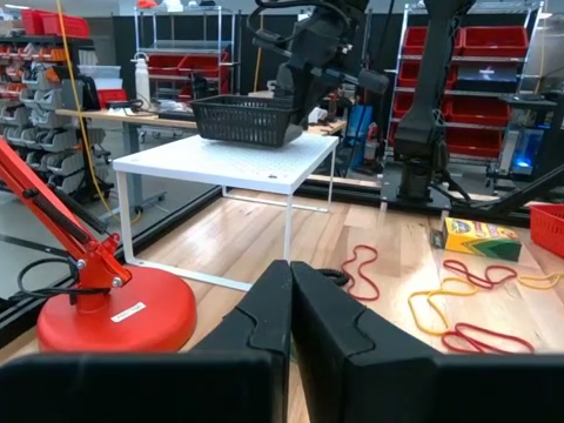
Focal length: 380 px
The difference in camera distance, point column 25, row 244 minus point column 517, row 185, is -1.29 meters.
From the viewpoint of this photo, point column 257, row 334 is 0.06 meters away.
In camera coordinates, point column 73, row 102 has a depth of 2.42 meters.
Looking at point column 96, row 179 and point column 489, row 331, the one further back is point column 96, row 179.
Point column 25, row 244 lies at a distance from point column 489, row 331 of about 2.42 meters.
